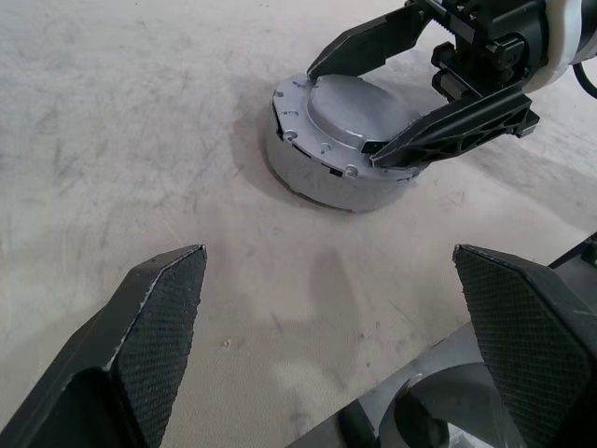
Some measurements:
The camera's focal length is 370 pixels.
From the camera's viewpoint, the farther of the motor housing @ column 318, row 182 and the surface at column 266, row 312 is the motor housing @ column 318, row 182.
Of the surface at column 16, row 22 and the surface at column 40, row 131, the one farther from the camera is the surface at column 16, row 22.
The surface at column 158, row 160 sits 19.3 cm from the camera.
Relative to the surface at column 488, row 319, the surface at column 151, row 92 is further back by 13.7 cm.
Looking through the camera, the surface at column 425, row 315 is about 17.4 cm away.
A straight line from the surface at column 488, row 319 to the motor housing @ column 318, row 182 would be 11.4 cm long.
